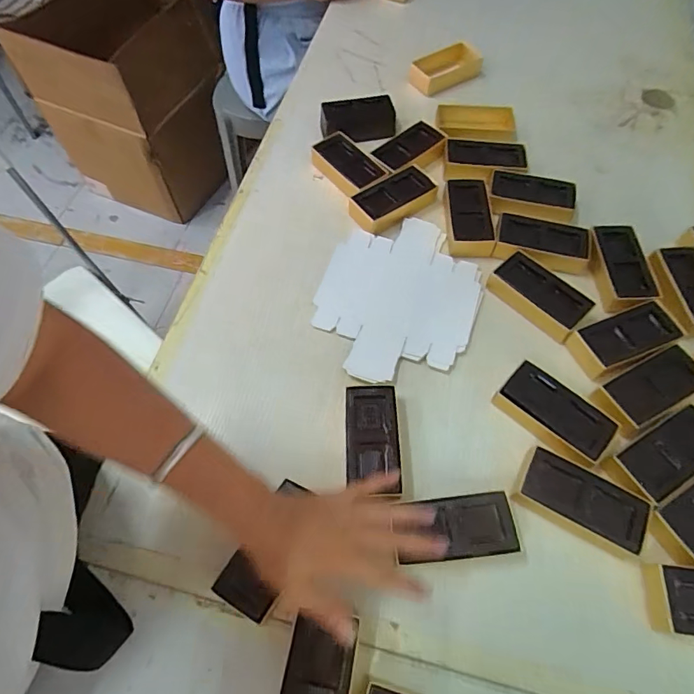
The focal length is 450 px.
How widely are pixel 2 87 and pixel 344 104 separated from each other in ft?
5.605

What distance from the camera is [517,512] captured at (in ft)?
1.447

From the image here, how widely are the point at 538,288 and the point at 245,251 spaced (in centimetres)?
37.8

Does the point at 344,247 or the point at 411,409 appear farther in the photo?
the point at 344,247

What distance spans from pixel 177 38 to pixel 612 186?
1.270 metres

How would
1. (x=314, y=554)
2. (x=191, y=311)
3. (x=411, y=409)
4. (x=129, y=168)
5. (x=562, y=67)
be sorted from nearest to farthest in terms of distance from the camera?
(x=314, y=554), (x=411, y=409), (x=191, y=311), (x=562, y=67), (x=129, y=168)

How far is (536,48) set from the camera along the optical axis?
1.073m

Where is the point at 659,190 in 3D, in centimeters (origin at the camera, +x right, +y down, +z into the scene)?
(48.2, -24.1, 69.0)

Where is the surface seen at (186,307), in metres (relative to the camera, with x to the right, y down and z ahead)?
(-0.203, -0.050, 0.568)

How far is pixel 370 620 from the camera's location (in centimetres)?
40.3

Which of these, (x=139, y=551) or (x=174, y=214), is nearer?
(x=139, y=551)

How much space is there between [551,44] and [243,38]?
0.713 meters

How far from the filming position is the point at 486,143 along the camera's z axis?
652mm

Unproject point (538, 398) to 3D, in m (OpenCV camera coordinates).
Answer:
(0.201, 0.054, 0.471)

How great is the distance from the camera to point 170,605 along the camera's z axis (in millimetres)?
412

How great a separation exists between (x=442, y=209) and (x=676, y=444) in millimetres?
401

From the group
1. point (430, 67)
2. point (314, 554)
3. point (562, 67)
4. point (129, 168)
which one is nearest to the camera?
point (314, 554)

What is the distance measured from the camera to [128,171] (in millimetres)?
1429

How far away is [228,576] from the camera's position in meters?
0.391

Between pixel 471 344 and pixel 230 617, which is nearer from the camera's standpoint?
pixel 230 617

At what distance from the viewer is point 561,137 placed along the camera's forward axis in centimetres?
67.9

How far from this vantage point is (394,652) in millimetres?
394

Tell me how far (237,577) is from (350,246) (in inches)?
15.74
